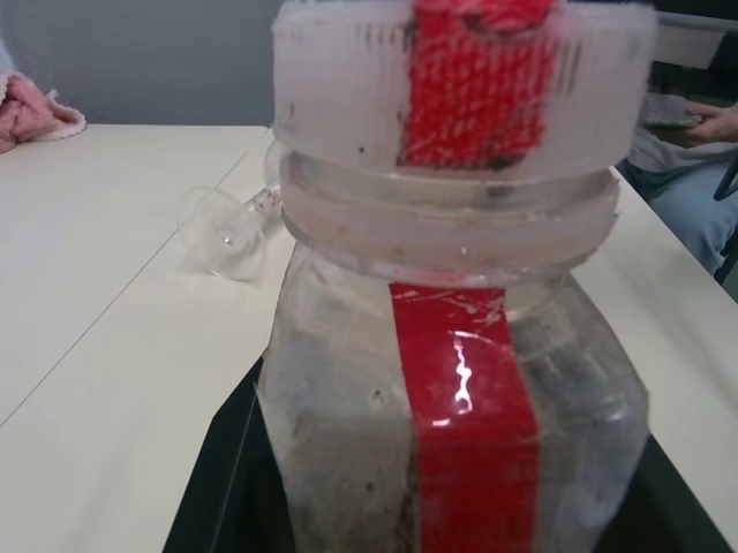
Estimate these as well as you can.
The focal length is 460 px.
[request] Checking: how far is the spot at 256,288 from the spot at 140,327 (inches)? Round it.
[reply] 3 inches
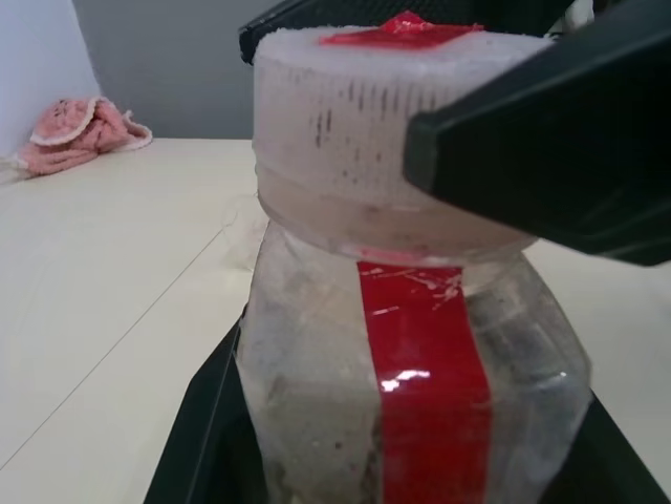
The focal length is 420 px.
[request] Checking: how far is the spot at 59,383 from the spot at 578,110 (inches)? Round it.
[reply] 12 inches
